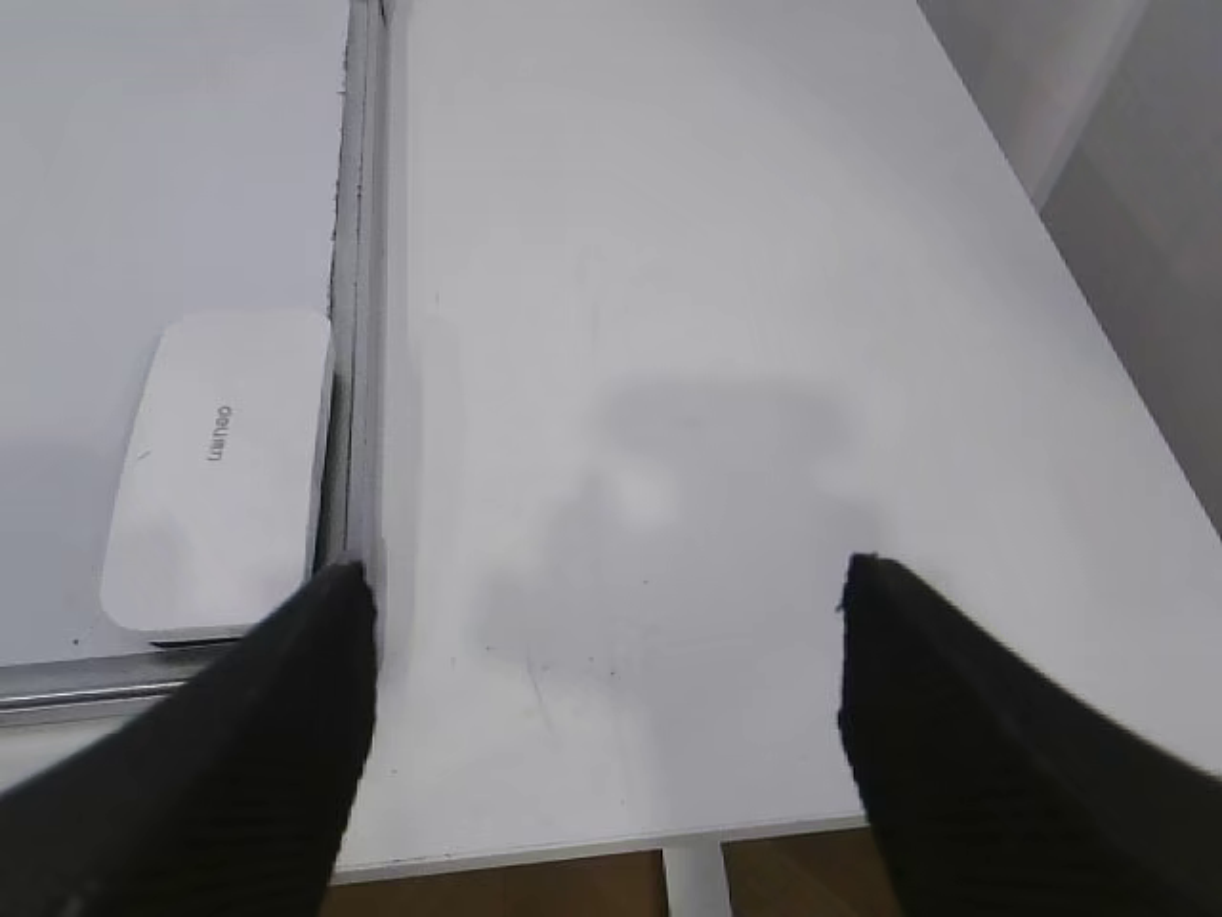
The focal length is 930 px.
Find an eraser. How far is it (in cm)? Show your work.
Position in the image: (216, 476)
Edges: (125, 462), (320, 488)
Apparent size = √((320 − 125)² + (488 − 462)²) = 197 px
Physical size ≈ 6.4 cm
Distance = focal length × physical size / apparent size = 930 × 6.4 / 197 = 30.2 cm
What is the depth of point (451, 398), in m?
0.39
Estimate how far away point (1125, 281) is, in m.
0.54
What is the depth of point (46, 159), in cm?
44.8
